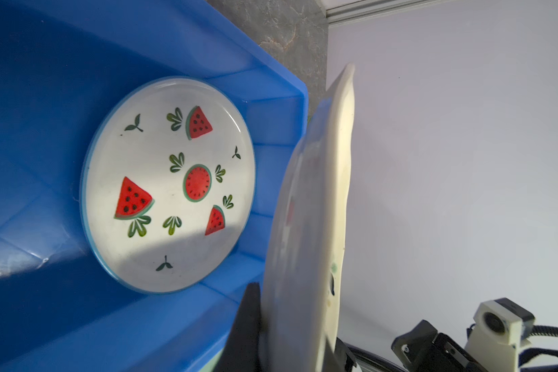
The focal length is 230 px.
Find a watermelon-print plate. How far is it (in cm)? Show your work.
Position in the image: (167, 180)
Opposite edges: (167, 78), (167, 291)
Size in the image = 291 - 78 = 213 px
Actual size ≈ 18.9 cm
Distance from the camera = focal length × actual size / size in the image = 230 × 18.9 / 213 = 20.4 cm
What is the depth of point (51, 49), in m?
0.15
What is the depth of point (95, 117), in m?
0.18
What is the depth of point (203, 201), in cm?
26.6
